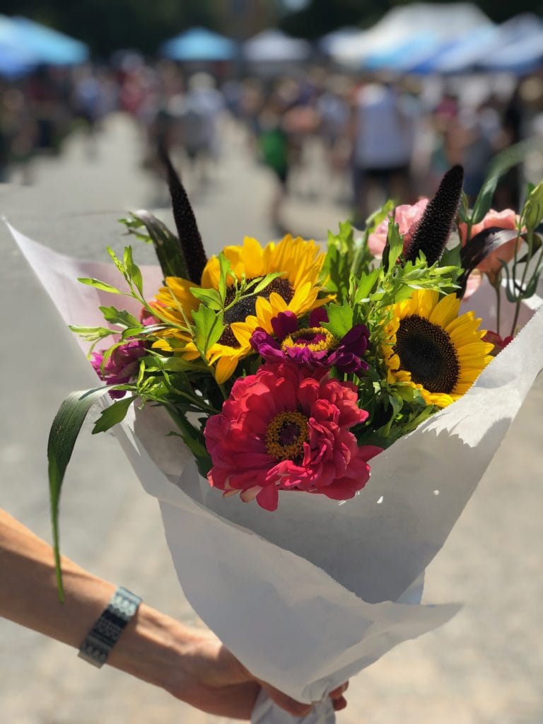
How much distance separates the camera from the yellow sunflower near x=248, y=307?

83.8cm or so.

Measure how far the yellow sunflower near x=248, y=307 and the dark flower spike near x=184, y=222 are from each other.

Close to 7.1cm.

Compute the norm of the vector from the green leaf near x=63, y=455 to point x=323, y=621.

Around 19.8cm, point to point.

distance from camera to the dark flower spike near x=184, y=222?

Looks like 85.1cm.

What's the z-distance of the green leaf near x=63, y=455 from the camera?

Close to 78.4cm.

